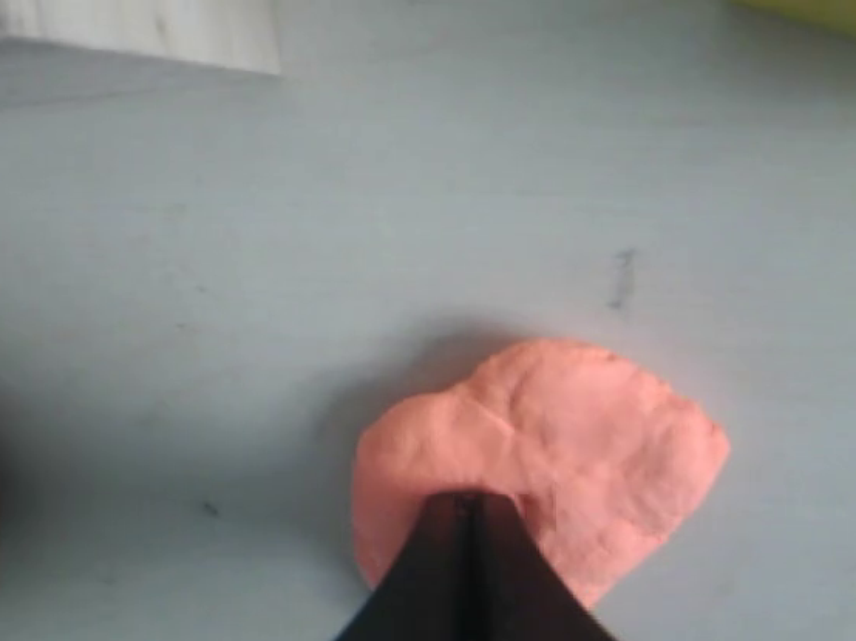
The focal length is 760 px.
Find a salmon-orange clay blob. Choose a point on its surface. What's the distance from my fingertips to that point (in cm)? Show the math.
Where the fingertips would meet: pixel (473, 552), depth ≈ 12.0 cm
Salmon-orange clay blob: pixel (560, 425), depth ≈ 11.9 cm
Ahead = object depth - fingertip depth = 11.9 - 12.0 = -0.1 cm
Right of the fingertips ≈ 1.4 cm
Down from the fingertips ≈ -2.0 cm
Straight-line distance = sqrt(ahead^2 + right^2 + down^2) = sqrt((-0.1)^2 + 1.4^2 + (-2.0)^2) = 2.4 cm
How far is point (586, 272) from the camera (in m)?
0.121
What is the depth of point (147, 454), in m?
0.143
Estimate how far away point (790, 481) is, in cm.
12.5
